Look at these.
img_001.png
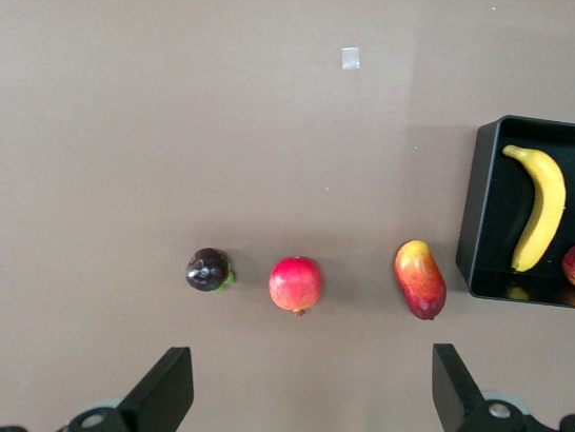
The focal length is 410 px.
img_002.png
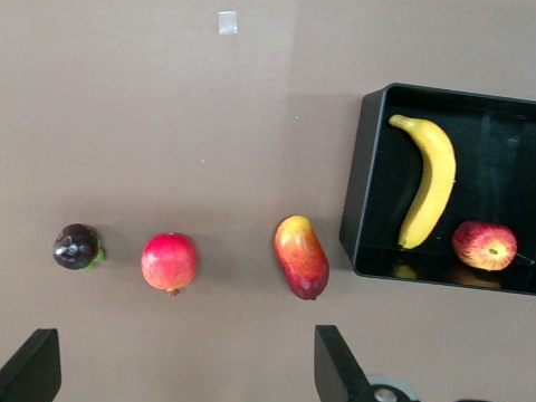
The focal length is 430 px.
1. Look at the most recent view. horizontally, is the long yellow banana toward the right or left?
Right
